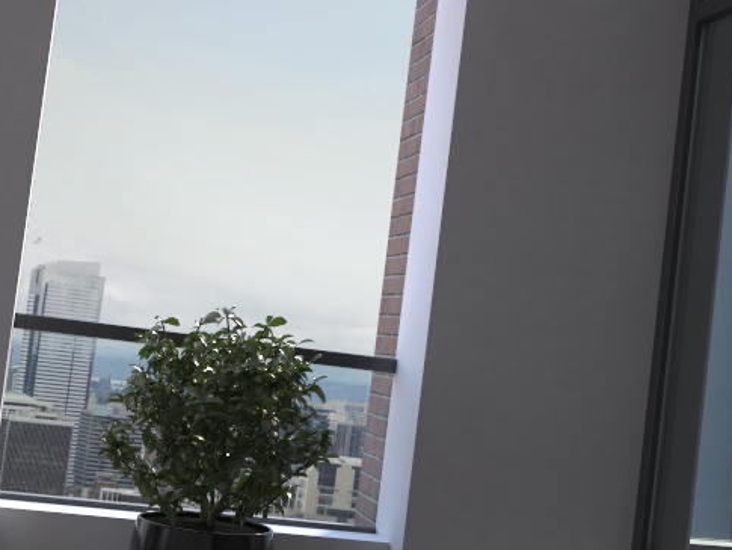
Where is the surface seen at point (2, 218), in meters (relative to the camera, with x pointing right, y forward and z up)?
(-1.10, 4.02, 0.17)

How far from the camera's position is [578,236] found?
447 cm

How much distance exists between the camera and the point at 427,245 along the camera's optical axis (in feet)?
14.6

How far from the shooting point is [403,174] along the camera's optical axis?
16.0 ft

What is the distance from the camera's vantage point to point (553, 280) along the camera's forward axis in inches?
175

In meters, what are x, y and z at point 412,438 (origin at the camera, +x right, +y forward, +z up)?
(0.15, 4.34, -0.53)

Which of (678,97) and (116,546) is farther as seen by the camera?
(678,97)

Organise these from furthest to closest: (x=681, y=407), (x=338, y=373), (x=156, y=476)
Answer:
(x=338, y=373) > (x=681, y=407) > (x=156, y=476)

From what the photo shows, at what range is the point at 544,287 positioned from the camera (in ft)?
14.5

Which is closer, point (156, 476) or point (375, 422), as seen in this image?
point (156, 476)

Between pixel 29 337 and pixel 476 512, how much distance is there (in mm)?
1566

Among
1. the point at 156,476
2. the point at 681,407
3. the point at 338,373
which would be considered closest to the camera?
the point at 156,476

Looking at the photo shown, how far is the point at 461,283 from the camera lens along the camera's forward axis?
14.3ft

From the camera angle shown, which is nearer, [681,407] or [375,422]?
[681,407]

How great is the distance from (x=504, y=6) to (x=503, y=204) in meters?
0.65

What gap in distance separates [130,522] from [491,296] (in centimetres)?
137

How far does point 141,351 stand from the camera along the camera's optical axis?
4111 millimetres

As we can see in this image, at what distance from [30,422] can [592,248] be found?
1.94 meters

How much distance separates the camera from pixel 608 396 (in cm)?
448

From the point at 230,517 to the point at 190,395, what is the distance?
51 centimetres

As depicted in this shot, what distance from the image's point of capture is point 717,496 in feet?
13.3

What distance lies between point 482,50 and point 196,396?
1.53 meters

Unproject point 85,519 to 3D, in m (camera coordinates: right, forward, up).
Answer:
(-0.88, 4.20, -0.77)
